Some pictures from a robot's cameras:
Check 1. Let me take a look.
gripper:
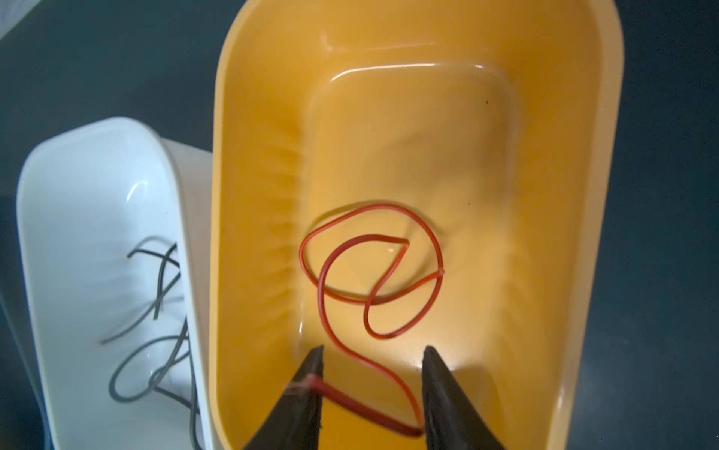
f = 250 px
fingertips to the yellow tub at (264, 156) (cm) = left: 6.1; up: 5.1; forward: 8.7
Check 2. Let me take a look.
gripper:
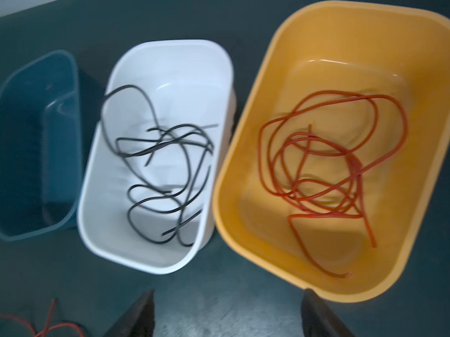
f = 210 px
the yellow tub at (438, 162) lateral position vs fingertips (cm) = right: 16.4
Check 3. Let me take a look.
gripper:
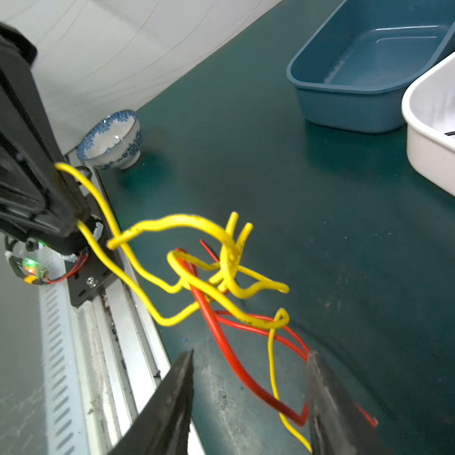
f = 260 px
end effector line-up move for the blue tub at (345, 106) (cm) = right: 11.1; up: 6.4
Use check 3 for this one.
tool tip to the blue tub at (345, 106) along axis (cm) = 24.7
